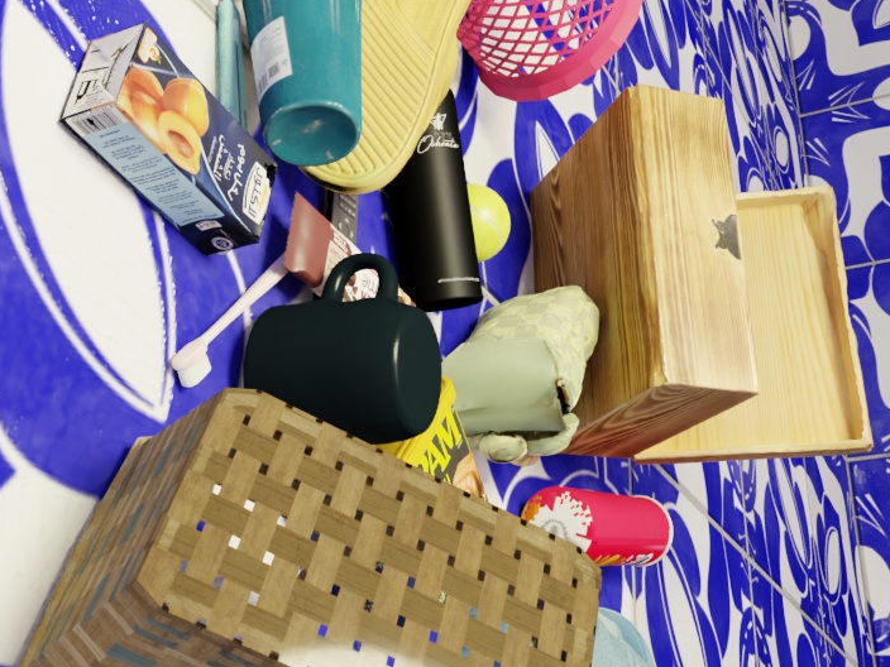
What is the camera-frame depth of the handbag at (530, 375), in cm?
94.3
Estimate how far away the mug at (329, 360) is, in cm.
69.9
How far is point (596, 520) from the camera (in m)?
1.04
